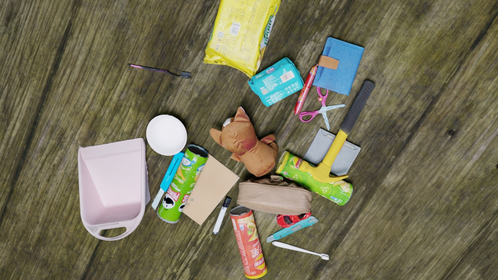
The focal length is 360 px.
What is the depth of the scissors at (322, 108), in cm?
99.7
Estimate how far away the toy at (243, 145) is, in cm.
99.3
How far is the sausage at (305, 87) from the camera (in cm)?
98.7
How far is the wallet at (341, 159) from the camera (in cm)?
101.2
